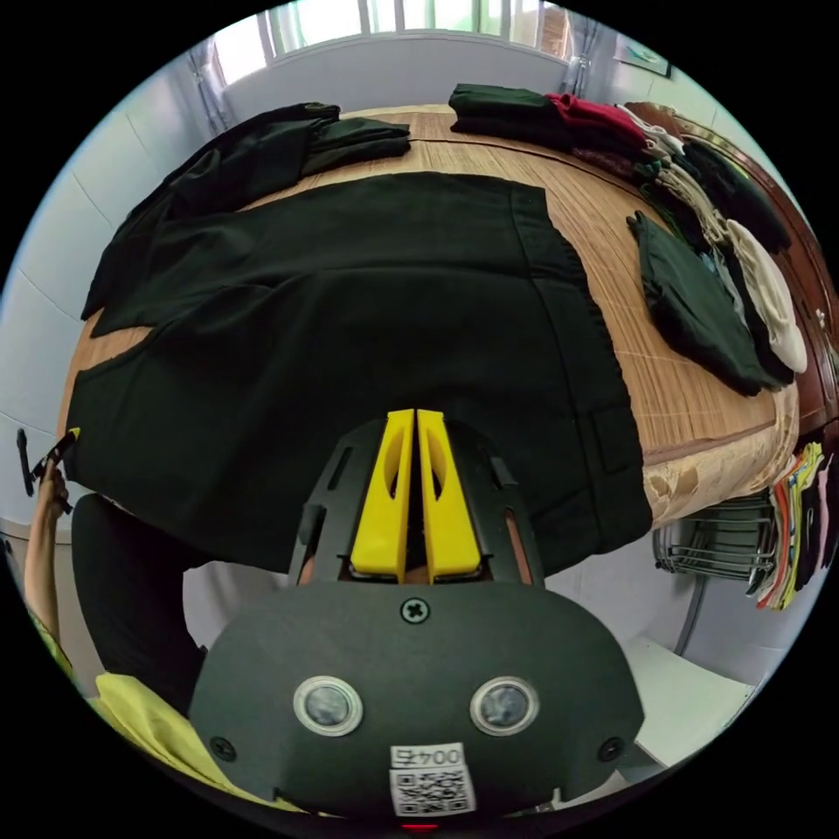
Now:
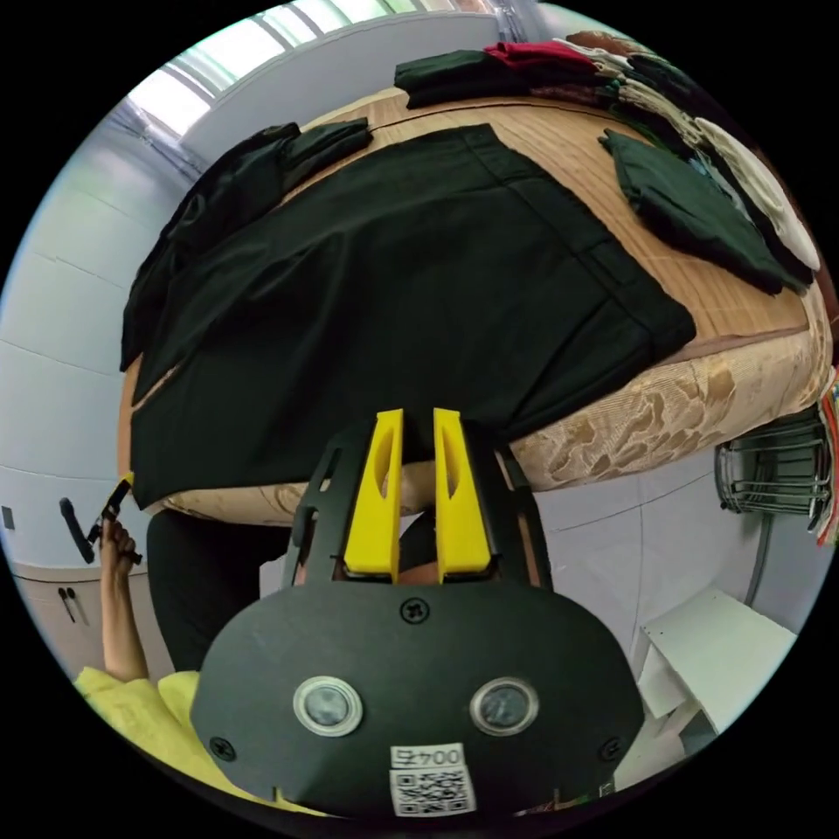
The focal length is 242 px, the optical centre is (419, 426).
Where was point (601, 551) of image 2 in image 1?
hidden
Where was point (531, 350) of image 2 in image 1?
[539, 442]
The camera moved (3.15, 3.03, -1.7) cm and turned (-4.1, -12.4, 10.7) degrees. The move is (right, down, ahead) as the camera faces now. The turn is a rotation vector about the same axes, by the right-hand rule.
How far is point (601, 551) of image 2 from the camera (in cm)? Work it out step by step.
Match in image 1: hidden, so can't triangulate
Depth ~ 51.4 cm
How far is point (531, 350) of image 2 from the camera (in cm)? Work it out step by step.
Match in image 1: (539, 442)
Lens distortion: too large to triangulate
Depth ~ 13.5 cm
